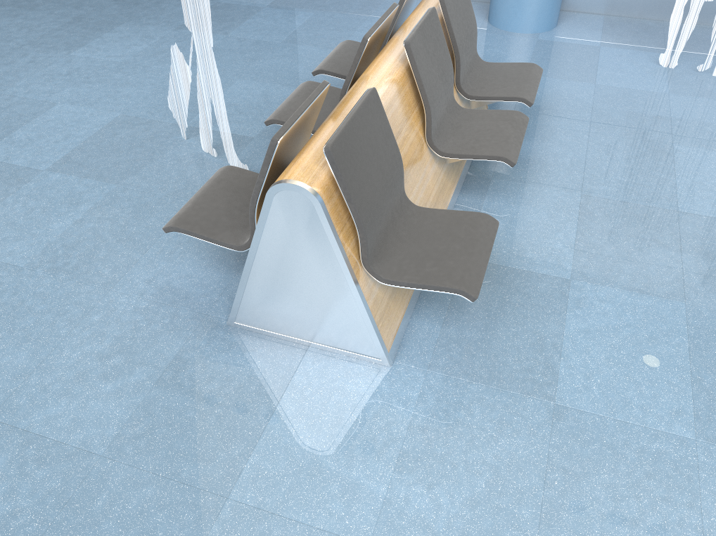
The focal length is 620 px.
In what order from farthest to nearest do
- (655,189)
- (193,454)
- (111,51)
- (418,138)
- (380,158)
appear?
(111,51) → (655,189) → (418,138) → (380,158) → (193,454)

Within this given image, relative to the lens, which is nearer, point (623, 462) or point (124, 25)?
point (623, 462)

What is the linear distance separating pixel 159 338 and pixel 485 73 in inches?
94.5

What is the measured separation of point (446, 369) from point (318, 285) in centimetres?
62

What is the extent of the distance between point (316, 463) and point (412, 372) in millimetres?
537

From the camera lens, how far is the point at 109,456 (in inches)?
85.8

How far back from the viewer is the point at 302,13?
5.59 meters

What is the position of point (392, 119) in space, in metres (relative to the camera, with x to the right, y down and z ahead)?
(0.15, -0.63, 2.66)

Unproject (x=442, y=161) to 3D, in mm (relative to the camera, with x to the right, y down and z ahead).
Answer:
(431, -544, 3197)

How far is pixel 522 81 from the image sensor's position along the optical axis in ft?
11.6

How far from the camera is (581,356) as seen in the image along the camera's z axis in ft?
8.27

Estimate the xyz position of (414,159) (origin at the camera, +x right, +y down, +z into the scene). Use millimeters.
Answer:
(259, -496, 2856)

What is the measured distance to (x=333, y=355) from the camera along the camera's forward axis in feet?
8.29

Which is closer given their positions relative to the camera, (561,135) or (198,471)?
(198,471)

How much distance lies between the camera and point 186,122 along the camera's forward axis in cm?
374

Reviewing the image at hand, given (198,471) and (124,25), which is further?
(124,25)

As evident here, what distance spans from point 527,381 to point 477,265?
507mm

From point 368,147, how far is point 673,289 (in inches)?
62.4

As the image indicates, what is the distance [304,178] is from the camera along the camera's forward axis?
2086 mm

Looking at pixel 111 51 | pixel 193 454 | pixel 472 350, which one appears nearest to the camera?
pixel 193 454

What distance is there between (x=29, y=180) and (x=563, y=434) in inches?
122

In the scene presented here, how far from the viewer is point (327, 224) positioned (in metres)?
2.12

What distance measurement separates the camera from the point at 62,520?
2.00m
